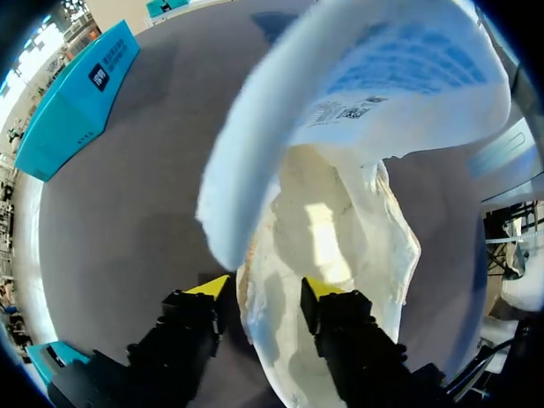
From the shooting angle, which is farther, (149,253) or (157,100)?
(157,100)

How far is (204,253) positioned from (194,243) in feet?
0.05

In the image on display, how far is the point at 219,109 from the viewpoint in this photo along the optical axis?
21.0cm

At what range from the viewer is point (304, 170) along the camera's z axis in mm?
183

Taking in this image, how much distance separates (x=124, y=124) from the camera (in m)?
0.21

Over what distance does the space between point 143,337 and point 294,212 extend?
0.771ft

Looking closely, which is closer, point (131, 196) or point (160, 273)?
point (160, 273)

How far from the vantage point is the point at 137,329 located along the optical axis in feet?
0.47

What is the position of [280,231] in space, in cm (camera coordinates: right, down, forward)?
(0.8, 2.5, 16.8)

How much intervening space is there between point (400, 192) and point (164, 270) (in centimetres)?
27.9

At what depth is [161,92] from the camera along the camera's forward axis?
22.7cm

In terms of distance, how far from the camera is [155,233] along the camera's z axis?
0.566 feet

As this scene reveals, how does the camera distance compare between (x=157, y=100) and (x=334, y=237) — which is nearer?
(x=334, y=237)

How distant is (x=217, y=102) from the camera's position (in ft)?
0.70

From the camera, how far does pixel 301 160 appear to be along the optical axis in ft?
0.61

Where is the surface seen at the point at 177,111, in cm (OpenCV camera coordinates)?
(-13.1, -13.0, 21.3)

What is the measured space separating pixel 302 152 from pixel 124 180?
0.23m
